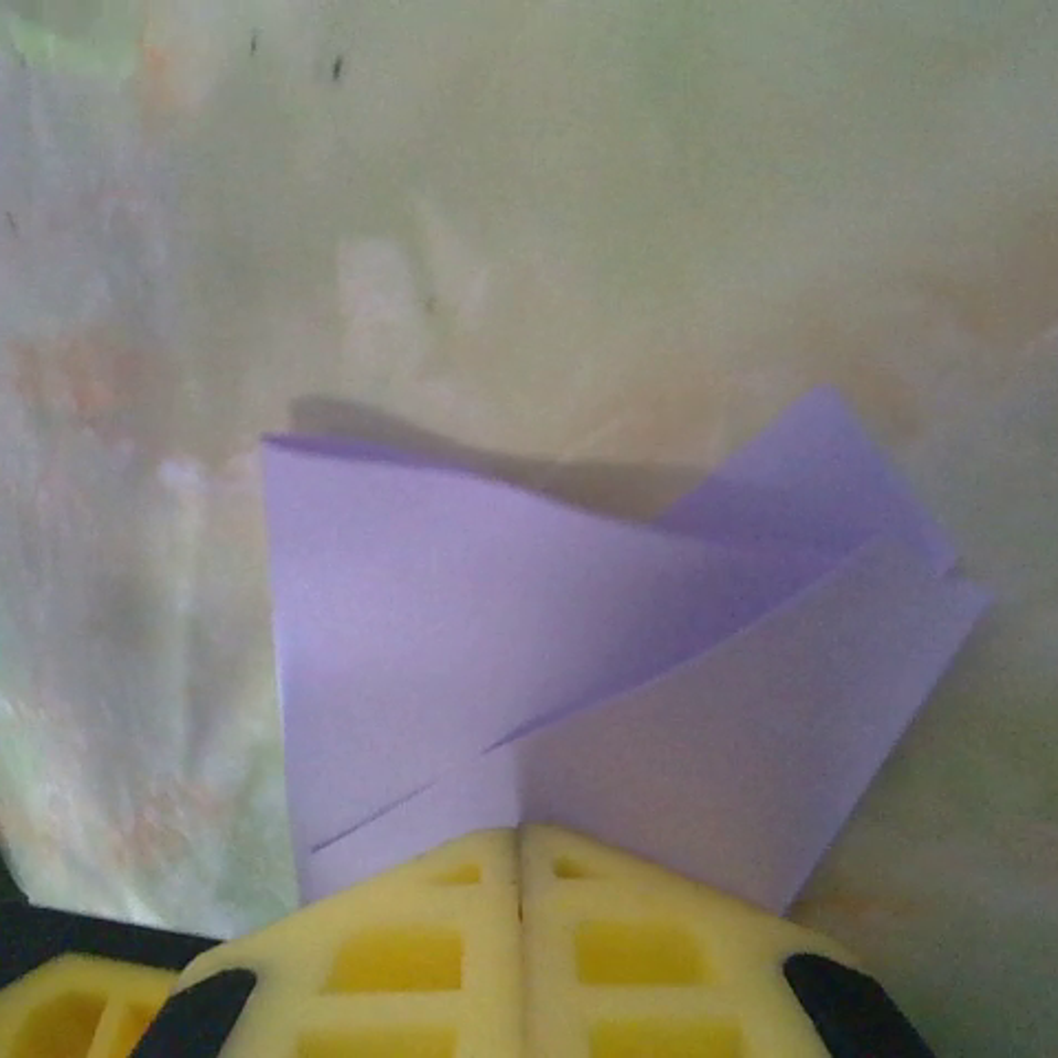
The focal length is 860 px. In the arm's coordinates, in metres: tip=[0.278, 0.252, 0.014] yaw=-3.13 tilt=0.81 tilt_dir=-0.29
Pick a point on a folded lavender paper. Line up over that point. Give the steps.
Folded lavender paper: pixel (455, 620)
Going straight down, the gripper lands at: (540, 853)
Gap right in the image ≈ -0.009 m
Gap up in the image ≈ 0.026 m
Image right, in the arm's axes = (cos(yaw), sin(yaw)) = (cos(-3.13), sin(-3.13)) = (-1.000, -0.012)
Image up, in the arm's axes = (-sin(yaw), cos(yaw)) = (0.012, -1.000)
Move = gap right × image right + gap up × image up = -0.009 × (-1.000, -0.012) + 0.026 × (0.012, -1.000) = (0.009, -0.026) m
Target = tip + move = (0.278, 0.252) + (0.009, -0.026) = (0.287, 0.226) m
Length of the move = √(0.009² + (-0.026)²) = 0.028 m
Lined up to begin with (within 0.02 m)? 0.028 ≥ 0.02, so no
